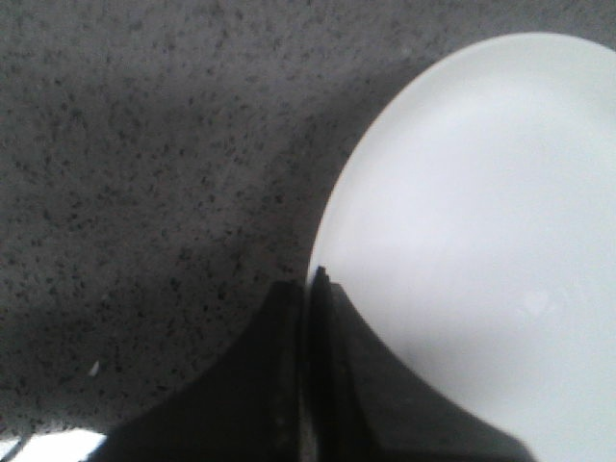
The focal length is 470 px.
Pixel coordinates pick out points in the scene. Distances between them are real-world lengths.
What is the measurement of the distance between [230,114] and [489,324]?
0.408 feet

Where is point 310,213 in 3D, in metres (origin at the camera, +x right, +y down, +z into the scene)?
(0.001, 0.001, 0.179)

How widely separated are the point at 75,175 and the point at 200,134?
0.144ft

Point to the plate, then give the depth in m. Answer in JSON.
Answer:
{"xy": [481, 213], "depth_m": 0.178}

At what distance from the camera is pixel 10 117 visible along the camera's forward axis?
0.156 meters

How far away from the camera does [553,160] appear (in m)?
0.188

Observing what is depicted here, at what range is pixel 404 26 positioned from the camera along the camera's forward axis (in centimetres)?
20.4

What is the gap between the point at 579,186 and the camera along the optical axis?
0.192 m

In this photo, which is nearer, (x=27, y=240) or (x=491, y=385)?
(x=27, y=240)

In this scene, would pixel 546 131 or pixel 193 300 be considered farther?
pixel 546 131

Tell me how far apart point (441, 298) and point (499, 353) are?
0.105ft

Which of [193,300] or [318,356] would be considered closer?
[318,356]

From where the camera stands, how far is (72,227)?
155mm

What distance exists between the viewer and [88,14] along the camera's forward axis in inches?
6.61

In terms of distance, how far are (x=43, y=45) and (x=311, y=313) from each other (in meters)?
0.130

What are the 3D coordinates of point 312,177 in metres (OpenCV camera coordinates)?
(0.001, -0.012, 0.182)

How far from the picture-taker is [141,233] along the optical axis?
0.161m

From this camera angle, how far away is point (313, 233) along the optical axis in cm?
17.8
